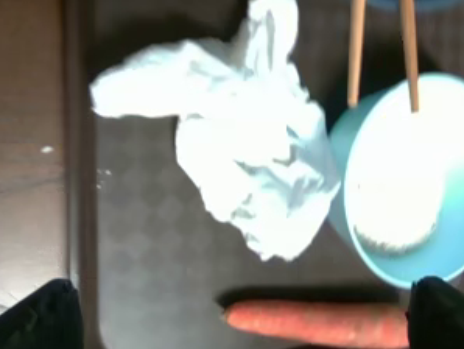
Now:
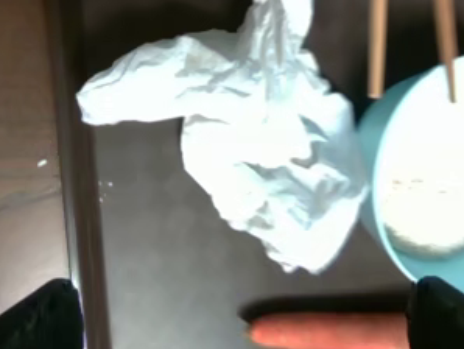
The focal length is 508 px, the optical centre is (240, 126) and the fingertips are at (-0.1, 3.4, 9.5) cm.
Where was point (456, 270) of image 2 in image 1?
[408, 267]
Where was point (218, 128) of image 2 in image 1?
[211, 126]
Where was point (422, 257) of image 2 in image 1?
[379, 254]
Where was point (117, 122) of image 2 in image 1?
[121, 115]
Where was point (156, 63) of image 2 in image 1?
[162, 62]
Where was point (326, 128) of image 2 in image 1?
[301, 134]
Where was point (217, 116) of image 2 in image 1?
[211, 115]
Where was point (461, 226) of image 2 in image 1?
[414, 229]
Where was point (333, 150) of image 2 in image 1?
[309, 153]
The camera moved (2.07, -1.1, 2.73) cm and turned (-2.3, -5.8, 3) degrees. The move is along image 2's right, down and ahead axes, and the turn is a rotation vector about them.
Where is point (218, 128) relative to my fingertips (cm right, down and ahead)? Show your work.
In image 1: (211, 126)
Lens distortion: small
Without the rotation = (211, 126) rotated by (2.3, 5.8, -3) degrees = (262, 106)
Parallax in x = 262 - 218 = 44 px
Pixels from centre = 262 - 240 = 22 px
Depth = (focal length · move right - pixels from centre · move ahead) / parallax = (508 · 2.07 - 22 · 2.73) / 44 = (1051.56 - 60.06) / 44 = 991.5 / 44 = 22.5 cm
Right of the camera = (x - centre x) · depth / focal length = (218 - 240) · 22.5 / 508 = -1.0 cm
Down from the camera = (y - centre y) · depth / focal length = (128 - 126) · 22.5 / 508 = 0.1 cm
From the fingertips = (right, down, depth) - fingertips = (-1.0, 0.1, 22.5) - (-0.1, 3.4, 9.5) = (-0.9, -3.3, 13.0) cm
Between the fingers? no
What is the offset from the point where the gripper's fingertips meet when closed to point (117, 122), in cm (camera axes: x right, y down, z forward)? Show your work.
In image 1: (121, 115)
Lens distortion: small
Without the rotation = (121, 115) rotated by (2.3, 5.8, -3) degrees = (173, 100)
Parallax in x = 173 - 117 = 56 px
Pixels from centre = 173 - 240 = -67 px
Depth = (focal length · move right - pixels from centre · move ahead) / parallax = (508 · 2.07 - (-67) · 2.73) / 56 = (1051.56 - (-182.91)) / 56 = 1234.47 / 56 = 22.0 cm
Right of the camera = (x - centre x) · depth / focal length = (117 - 240) · 22.0 / 508 = -5.3 cm
Down from the camera = (y - centre y) · depth / focal length = (122 - 126) · 22.0 / 508 = -0.2 cm
From the fingertips = (right, down, depth) - fingertips = (-5.3, -0.2, 22.0) - (-0.1, 3.4, 9.5) = (-5.2, -3.6, 12.5) cm
Between the fingers? no
